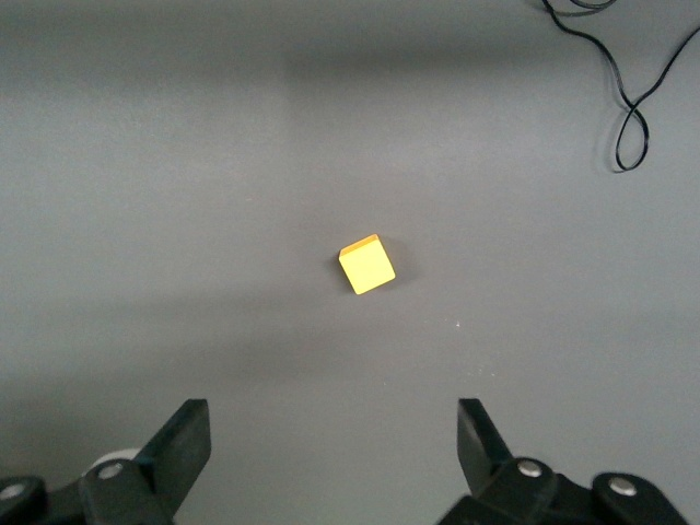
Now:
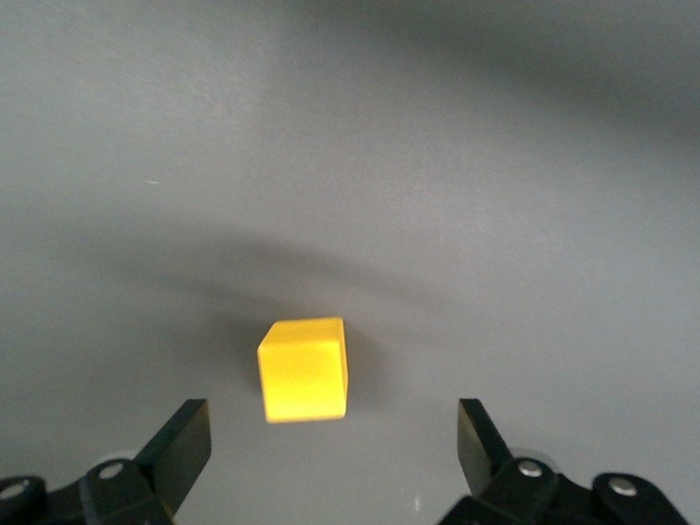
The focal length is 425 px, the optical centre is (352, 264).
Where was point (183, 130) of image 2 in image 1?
[254, 166]
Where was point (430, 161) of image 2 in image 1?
[389, 130]
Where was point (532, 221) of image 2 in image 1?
[458, 140]
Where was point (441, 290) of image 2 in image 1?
[422, 197]
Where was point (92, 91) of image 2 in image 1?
[201, 164]
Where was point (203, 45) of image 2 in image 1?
[249, 117]
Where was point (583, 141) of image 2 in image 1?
[469, 85]
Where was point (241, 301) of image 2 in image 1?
[317, 245]
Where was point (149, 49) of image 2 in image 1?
[222, 131]
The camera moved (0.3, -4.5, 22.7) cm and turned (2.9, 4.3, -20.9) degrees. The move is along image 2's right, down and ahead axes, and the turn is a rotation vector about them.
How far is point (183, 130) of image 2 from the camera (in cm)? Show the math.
In image 1: (254, 166)
Lens distortion: small
Corrected for the turn = (254, 166) rotated by (-2.9, -4.3, 20.9) degrees = (260, 152)
Parallax in x = 260 - 183 = 77 px
Pixels from centre = 260 - 352 = -92 px
Depth = (focal length * move right - pixels from centre * move ahead) / parallax = (425 * 0.3 - (-92) * 22.7) / 77 = (127.5 - (-2088.4)) / 77 = 2215.9 / 77 = 28.8 cm
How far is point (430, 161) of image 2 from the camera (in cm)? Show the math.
In image 1: (389, 130)
Lens distortion: small
Corrected for the turn = (389, 130) rotated by (-2.9, -4.3, 20.9) degrees = (398, 170)
Parallax in x = 398 - 430 = -32 px
Pixels from centre = 398 - 352 = 46 px
Depth = (focal length * move right - pixels from centre * move ahead) / parallax = (425 * 0.3 - 46 * 22.7) / (-32) = (127.5 - 1044.2) / (-32) = -916.7 / (-32) = 28.6 cm
